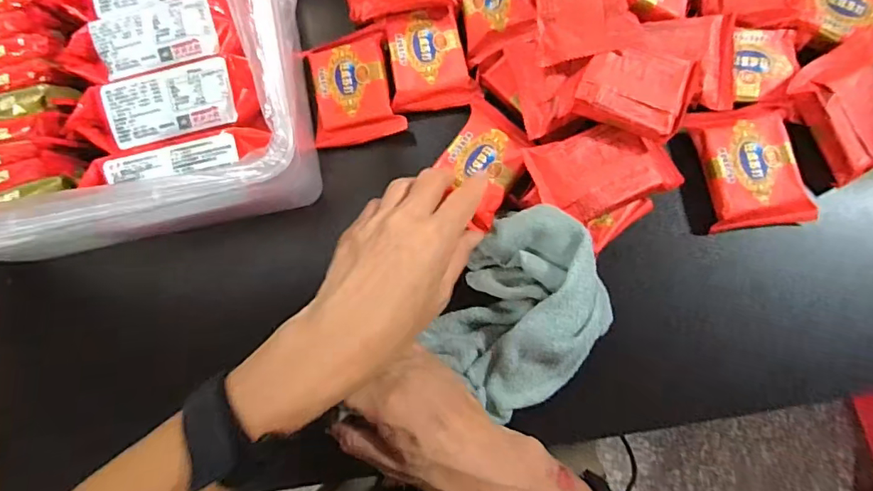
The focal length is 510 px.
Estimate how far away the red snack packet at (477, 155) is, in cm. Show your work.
Endpoints: (525, 134), (470, 226)
Actual span ~ 7.9 cm
Span in the image = sqrt((525 - 470)**2 + (226 - 134)**2) = 107 px
Distance = focal length * actual span / span in the image = 510 * 7.9 / 107 = 37.7 cm
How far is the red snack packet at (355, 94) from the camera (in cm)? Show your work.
Endpoints: (338, 38), (367, 142)
Actual span ~ 8.4 cm
Span in the image = sqrt((367 - 338)**2 + (142 - 38)**2) = 108 px
Distance = focal length * actual span / span in the image = 510 * 8.4 / 108 = 39.7 cm
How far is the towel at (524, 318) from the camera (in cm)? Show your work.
Endpoints: (587, 231), (470, 389)
Actual span ~ 13.3 cm
Span in the image = sqrt((587 - 470)**2 + (389 - 231)**2) = 197 px
Distance = focal length * actual span / span in the image = 510 * 13.3 / 197 = 34.4 cm
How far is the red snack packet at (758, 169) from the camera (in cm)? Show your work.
Endpoints: (734, 110), (765, 226)
Actual span ~ 8.5 cm
Span in the image = sqrt((765 - 734)**2 + (226 - 110)**2) = 120 px
Distance = focal length * actual span / span in the image = 510 * 8.5 / 120 = 36.1 cm
